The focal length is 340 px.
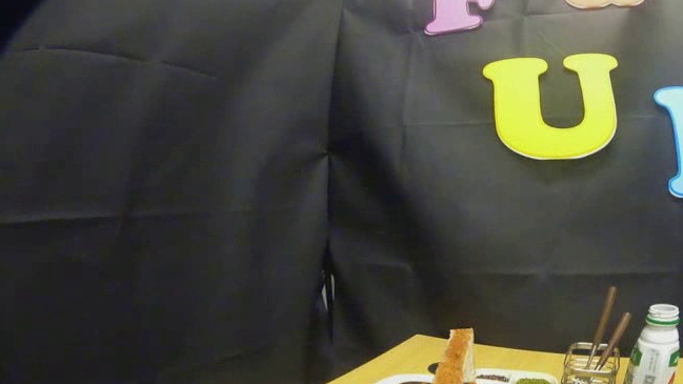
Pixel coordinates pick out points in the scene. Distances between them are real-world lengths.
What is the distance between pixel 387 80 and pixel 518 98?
14.11 inches

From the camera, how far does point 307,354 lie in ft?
2.754

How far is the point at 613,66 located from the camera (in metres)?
0.569

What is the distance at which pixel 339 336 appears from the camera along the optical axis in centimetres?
90.1

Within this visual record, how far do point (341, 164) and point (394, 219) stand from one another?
0.780ft

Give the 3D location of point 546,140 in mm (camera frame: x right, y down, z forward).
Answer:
(426, -145, 642)

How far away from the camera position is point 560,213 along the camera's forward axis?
0.595m

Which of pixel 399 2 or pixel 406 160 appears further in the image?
pixel 399 2

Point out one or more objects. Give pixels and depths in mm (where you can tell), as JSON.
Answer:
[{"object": "white bottle", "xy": [648, 374], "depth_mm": 201}, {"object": "single slice", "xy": [453, 374]}]

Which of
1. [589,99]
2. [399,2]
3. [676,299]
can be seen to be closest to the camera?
[676,299]

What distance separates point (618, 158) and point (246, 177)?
82.3 cm

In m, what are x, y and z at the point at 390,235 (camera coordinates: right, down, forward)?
(0.120, 0.120, 0.829)

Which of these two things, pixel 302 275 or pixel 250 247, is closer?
pixel 250 247

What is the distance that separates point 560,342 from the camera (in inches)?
21.16

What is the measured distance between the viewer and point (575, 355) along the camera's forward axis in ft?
1.150

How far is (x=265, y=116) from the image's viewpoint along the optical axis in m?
0.855

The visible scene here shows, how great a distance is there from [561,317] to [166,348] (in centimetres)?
84.6

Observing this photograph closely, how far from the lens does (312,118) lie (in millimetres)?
953
